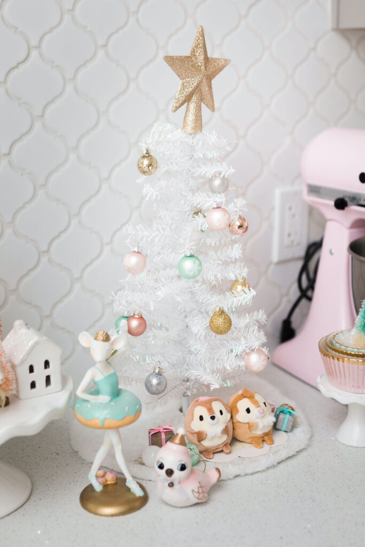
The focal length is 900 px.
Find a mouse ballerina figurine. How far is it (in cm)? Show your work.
Position in the image: (106, 403)
Opposite edges: (101, 330), (101, 489)
Span in the image = 489 - 330 = 159 px
True span ≈ 18.1 cm
Distance from the camera = focal length * true span / span in the image = 900 * 18.1 / 159 = 102.5 cm
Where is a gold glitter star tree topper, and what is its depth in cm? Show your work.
Position in the image: (195, 81)
Opposite edges: (191, 132), (201, 26)
Span in the image = sqrt((201 - 191)^2 + (132 - 26)^2) = 106 px
True span ≈ 13.1 cm
Distance from the camera = focal length * true span / span in the image = 900 * 13.1 / 106 = 111.2 cm
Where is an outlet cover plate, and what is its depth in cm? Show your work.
Position in the image: (289, 225)
Opposite edges: (288, 259), (292, 187)
Span in the image = sqrt((292 - 288)^2 + (259 - 187)^2) = 72 px
True span ≈ 11.3 cm
Distance from the camera = focal length * true span / span in the image = 900 * 11.3 / 72 = 141.2 cm
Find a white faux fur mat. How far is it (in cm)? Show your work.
Position in the image: (176, 420)
Opposite edges: (72, 441), (310, 431)
Span in the image = sqrt((310 - 72)^2 + (441 - 431)^2) = 238 px
True span ≈ 30.9 cm
Distance from the camera = focal length * true span / span in the image = 900 * 30.9 / 238 = 116.8 cm
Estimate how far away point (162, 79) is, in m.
1.244
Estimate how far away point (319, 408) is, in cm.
125.7
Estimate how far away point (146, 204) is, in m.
1.272
